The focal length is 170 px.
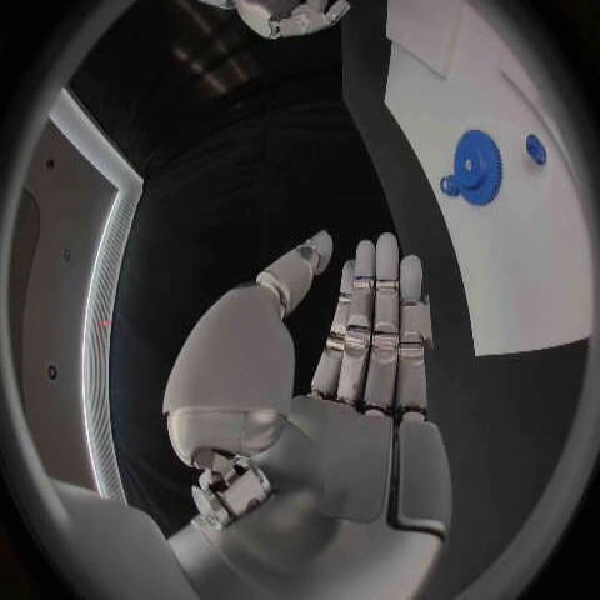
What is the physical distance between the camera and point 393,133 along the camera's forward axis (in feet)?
0.765

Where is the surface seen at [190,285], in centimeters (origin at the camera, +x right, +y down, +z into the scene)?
(-55.0, -5.7, 73.7)

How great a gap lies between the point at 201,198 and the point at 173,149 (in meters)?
0.701

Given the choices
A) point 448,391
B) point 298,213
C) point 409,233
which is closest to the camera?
point 448,391

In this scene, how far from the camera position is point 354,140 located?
27.31 inches

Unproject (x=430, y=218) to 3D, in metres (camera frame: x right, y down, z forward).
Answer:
(0.194, -0.099, 0.203)

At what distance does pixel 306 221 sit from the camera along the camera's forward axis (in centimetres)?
66.1

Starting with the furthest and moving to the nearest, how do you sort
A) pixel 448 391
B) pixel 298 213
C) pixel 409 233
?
1. pixel 298 213
2. pixel 409 233
3. pixel 448 391

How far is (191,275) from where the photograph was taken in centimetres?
74.5

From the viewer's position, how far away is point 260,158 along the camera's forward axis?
781mm

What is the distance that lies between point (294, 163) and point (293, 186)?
12.8cm

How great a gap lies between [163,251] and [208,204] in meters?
0.387

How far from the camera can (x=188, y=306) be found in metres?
0.720

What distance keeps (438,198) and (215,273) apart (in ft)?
2.588

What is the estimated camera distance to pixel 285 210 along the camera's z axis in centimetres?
69.0

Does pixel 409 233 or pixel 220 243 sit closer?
pixel 409 233

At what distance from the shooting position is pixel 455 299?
17.5 cm

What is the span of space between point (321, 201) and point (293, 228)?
0.152m

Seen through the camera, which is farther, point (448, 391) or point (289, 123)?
point (289, 123)

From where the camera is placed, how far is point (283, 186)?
28.22 inches

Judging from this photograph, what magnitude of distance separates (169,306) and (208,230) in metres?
0.388

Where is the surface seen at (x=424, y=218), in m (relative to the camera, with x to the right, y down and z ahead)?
(0.196, -0.105, 0.220)
